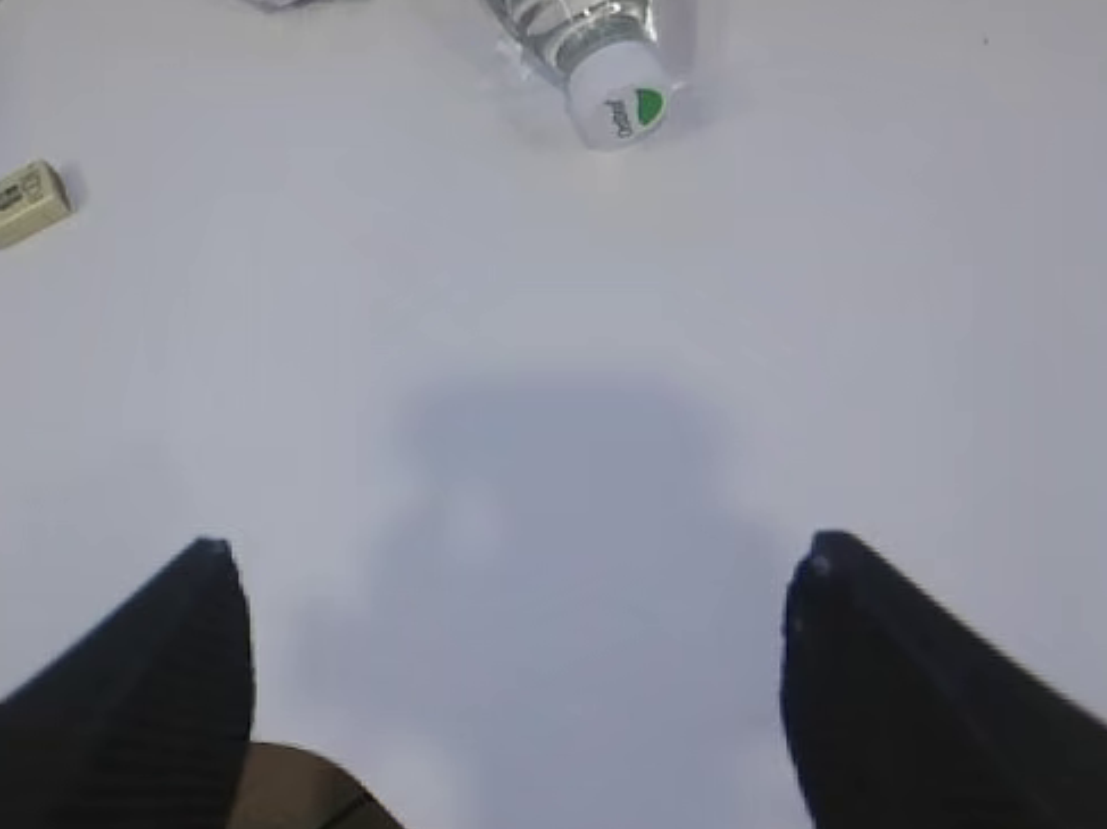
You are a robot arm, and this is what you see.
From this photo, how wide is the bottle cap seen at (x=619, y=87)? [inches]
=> It measures about 1.3 in.
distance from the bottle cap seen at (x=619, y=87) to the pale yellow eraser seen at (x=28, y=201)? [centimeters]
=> approx 22.6 cm
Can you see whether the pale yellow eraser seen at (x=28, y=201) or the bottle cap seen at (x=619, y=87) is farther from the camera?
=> The pale yellow eraser is further.
